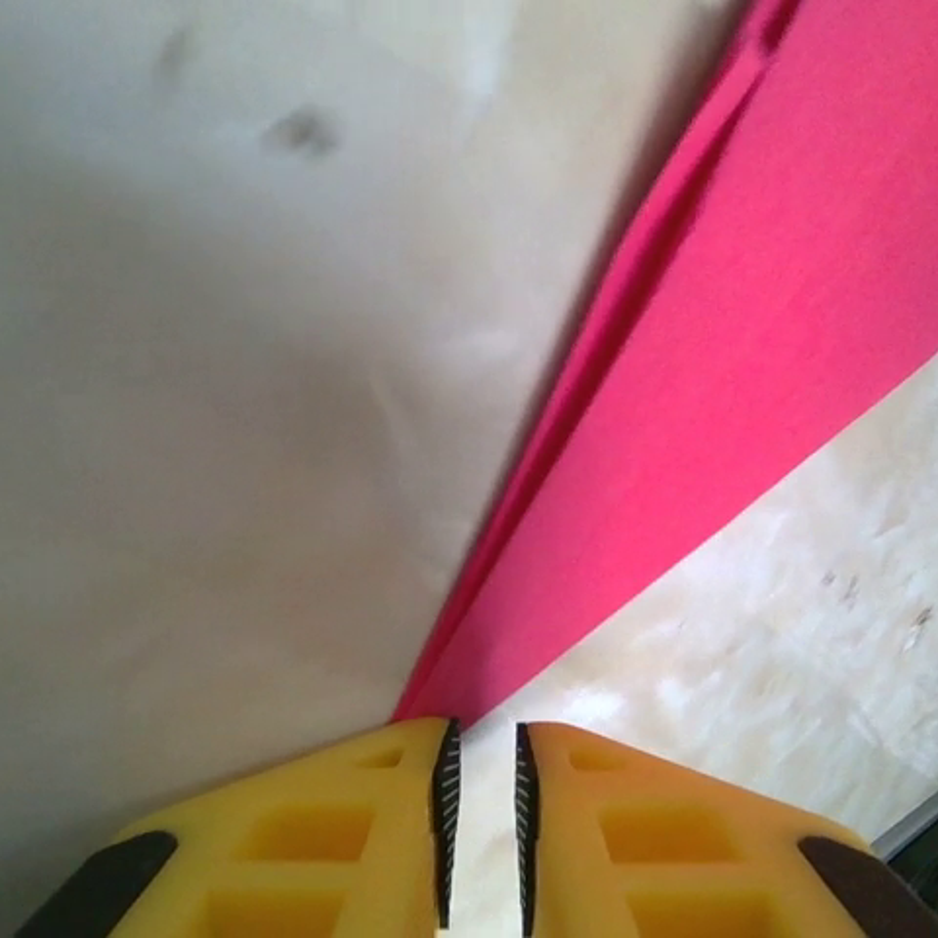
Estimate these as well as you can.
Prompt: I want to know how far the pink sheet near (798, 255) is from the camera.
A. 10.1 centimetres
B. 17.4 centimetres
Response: A. 10.1 centimetres

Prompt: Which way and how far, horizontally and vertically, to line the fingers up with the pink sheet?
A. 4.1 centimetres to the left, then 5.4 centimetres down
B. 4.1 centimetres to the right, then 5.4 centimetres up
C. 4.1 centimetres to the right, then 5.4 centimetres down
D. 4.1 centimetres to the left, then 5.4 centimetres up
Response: B. 4.1 centimetres to the right, then 5.4 centimetres up

